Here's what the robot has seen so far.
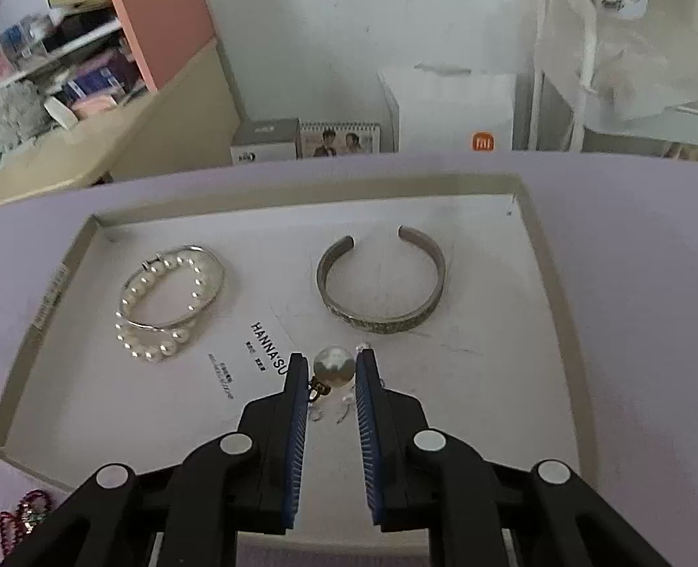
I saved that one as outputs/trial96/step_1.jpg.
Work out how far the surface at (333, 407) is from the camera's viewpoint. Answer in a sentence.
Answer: The range from the camera to the surface at (333, 407) is 175 mm.
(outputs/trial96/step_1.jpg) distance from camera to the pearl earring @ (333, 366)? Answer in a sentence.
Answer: The pearl earring @ (333, 366) lies at roughly 124 mm from the camera.
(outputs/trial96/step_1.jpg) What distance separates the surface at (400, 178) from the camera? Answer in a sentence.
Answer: The z-distance from the camera to the surface at (400, 178) is 228 mm.
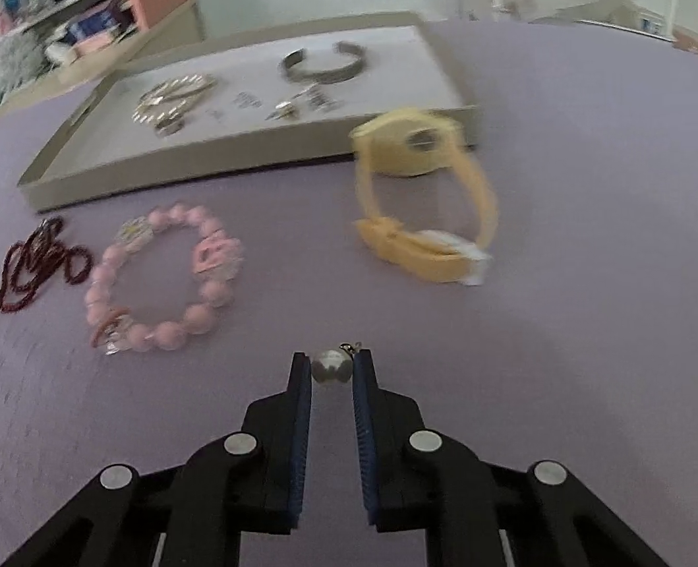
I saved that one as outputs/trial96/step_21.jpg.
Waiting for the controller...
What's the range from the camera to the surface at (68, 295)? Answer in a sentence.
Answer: The surface at (68, 295) has a depth from the camera of 173 mm.
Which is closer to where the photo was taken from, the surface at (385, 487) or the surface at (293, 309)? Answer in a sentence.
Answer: Measured from the camera, the closer of the surface at (385, 487) and the surface at (293, 309) is the surface at (385, 487).
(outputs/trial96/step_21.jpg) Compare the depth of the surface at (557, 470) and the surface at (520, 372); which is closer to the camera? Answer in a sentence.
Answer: Measured from the camera, the closer of the surface at (557, 470) and the surface at (520, 372) is the surface at (557, 470).
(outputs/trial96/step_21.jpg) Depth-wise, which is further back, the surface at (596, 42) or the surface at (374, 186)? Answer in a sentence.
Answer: Between the surface at (374, 186) and the surface at (596, 42), the one that lies farther from the camera is the surface at (596, 42).
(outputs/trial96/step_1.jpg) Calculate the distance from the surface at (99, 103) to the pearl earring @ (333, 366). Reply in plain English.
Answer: Straight-line distance, the surface at (99, 103) to the pearl earring @ (333, 366): 568 mm.
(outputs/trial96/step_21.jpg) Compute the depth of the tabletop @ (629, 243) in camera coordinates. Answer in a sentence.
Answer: The distance from the camera to the tabletop @ (629, 243) comes out to 158 mm.
